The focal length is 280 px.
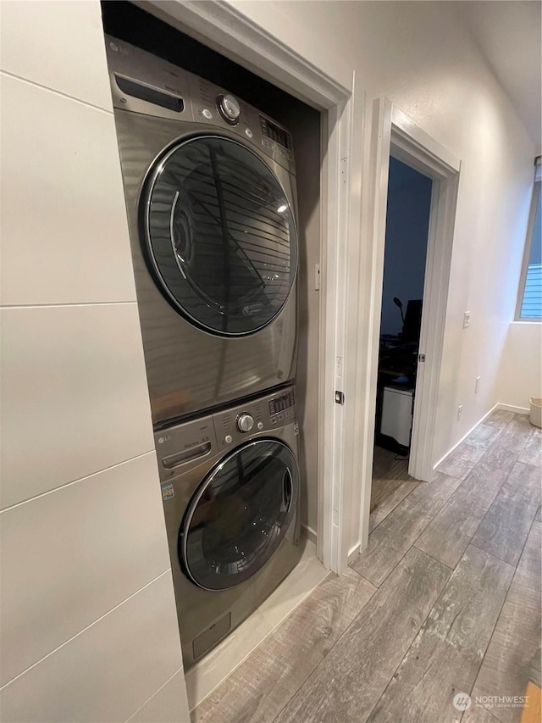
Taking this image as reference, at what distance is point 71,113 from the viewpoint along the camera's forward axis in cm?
46

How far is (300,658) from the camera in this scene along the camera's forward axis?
1.04m

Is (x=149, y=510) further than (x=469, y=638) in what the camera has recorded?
No

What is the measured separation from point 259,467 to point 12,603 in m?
0.67

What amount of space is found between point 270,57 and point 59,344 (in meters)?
0.88

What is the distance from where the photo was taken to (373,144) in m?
1.04

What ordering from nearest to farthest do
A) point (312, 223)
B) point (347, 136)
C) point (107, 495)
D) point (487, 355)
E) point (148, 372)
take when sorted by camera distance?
point (107, 495) → point (148, 372) → point (347, 136) → point (312, 223) → point (487, 355)

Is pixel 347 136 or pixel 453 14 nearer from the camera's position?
pixel 347 136

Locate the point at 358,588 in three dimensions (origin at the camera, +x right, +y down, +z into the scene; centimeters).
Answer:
(39, 102, 127)

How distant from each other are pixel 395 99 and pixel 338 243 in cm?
63

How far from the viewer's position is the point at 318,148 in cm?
111

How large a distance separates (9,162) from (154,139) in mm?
360

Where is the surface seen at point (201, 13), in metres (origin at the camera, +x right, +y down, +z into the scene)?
(-0.15, -0.75, 0.61)

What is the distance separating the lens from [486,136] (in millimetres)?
1808

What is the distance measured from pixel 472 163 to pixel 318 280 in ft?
4.71

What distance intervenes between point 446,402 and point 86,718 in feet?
7.26

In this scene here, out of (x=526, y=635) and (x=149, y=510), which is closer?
(x=149, y=510)

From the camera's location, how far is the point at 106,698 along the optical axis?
63cm

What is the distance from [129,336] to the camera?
56 cm

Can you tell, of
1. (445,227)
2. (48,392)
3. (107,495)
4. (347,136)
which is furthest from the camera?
(445,227)

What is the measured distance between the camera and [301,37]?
2.50 feet

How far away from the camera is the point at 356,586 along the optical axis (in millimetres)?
1282

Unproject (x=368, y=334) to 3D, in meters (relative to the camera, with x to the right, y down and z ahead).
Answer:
(0.41, -0.11, 1.18)
